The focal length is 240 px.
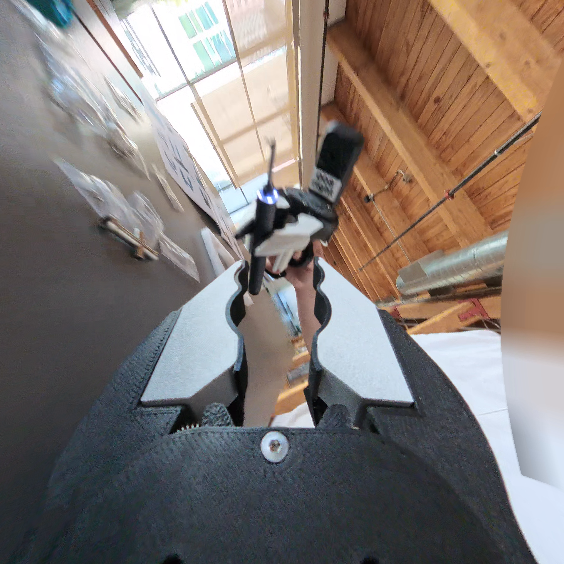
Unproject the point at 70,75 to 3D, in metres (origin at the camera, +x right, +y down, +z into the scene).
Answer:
(-0.184, -0.179, 0.205)

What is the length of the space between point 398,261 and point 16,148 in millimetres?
5513

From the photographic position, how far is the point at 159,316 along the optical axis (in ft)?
0.56

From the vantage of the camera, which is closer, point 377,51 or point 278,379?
point 278,379

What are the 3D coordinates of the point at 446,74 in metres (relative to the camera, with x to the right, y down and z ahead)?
(1.606, -2.021, 2.308)

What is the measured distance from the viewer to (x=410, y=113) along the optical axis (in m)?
2.91

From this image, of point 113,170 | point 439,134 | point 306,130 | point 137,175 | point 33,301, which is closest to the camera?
point 33,301

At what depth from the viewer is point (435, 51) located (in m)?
2.30

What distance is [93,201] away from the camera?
15.9 centimetres

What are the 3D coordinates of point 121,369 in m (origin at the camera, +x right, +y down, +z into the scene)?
(-0.048, 0.026, 0.071)

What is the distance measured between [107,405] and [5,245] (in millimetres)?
85

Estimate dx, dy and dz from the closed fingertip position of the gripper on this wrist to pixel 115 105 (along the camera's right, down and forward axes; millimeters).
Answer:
(-212, -211, 150)

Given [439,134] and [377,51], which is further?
[377,51]

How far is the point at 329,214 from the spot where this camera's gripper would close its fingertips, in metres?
0.15

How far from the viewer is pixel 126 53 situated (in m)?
1.01

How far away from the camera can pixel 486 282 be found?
257.7 cm

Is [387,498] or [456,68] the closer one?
[387,498]

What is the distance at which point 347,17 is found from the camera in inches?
124.12

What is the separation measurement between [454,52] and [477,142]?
2.685 ft

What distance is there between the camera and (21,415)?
0.07m

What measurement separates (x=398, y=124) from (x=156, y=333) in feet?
12.28

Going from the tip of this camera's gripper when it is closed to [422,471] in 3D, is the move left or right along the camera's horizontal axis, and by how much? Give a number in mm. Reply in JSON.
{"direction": "right", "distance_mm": 28}

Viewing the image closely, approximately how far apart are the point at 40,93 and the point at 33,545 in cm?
24.5

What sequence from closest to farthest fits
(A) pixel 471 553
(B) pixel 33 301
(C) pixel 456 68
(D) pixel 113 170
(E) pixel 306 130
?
(A) pixel 471 553
(B) pixel 33 301
(D) pixel 113 170
(C) pixel 456 68
(E) pixel 306 130

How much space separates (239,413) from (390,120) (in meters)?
3.71

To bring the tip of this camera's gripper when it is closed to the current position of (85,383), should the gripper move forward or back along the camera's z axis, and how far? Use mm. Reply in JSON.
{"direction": "back", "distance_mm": 55}

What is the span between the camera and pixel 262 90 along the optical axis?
380.1cm
